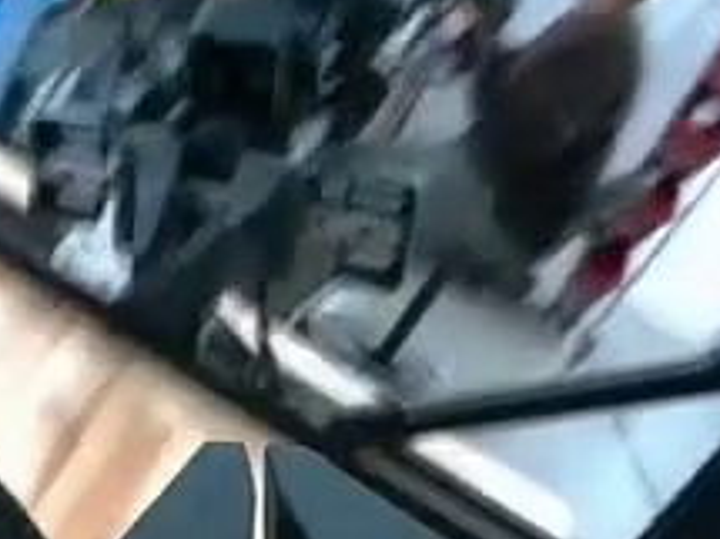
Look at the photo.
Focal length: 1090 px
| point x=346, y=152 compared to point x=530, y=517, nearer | point x=346, y=152 |
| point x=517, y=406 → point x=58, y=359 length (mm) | 332 |
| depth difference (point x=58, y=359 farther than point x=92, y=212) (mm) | 83 |
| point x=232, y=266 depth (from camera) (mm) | 488 |
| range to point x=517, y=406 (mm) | 780 |
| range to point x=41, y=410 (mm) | 553 |
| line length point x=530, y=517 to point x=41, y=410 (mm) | 460 |
